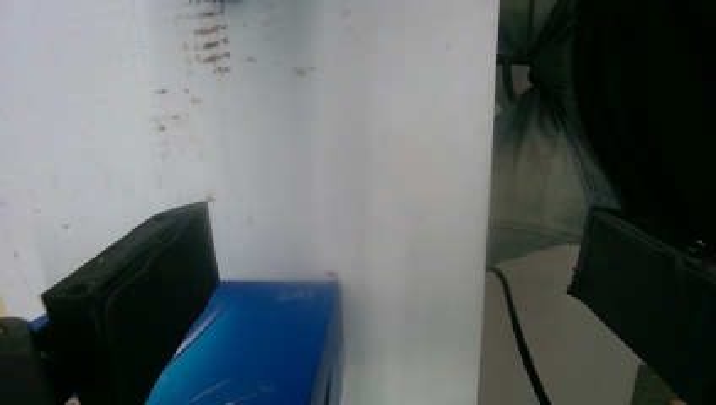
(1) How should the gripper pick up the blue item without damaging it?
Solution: Grip it gently by its opposite sides so that it doesn't get crushed.
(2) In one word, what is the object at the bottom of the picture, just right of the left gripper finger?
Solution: Box
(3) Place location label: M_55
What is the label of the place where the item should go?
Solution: M_55
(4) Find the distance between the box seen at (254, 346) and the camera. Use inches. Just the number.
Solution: 10.4
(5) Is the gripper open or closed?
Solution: It is open
